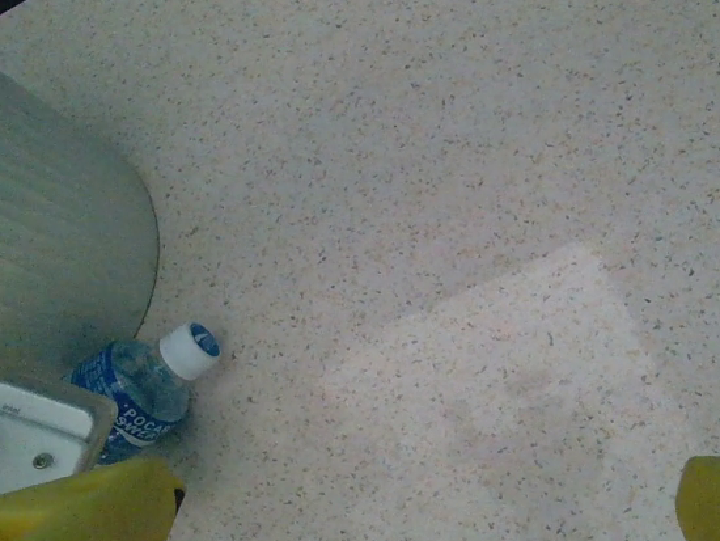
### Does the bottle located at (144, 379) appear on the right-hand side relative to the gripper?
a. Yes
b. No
b

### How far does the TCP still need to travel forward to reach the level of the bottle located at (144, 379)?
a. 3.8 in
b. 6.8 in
b

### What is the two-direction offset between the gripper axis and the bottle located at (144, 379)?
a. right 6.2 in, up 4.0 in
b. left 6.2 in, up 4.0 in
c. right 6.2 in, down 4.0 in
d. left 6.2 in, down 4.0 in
d

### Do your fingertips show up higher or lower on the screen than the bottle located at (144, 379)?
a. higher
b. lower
b

